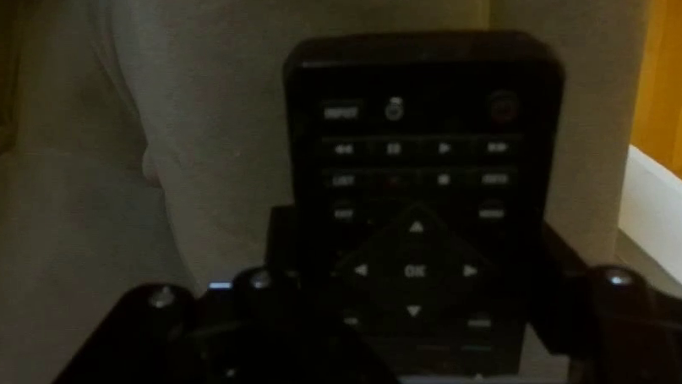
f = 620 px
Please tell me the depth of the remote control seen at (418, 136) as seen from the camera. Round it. It's 0.13 m away.
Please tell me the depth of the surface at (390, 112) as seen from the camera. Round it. It's 0.13 m away.
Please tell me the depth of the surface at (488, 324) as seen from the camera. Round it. It's 0.15 m away.
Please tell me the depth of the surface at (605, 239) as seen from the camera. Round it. It's 0.26 m away.
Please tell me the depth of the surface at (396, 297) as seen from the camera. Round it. It's 0.15 m away.
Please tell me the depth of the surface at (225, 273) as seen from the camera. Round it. It's 0.20 m away.
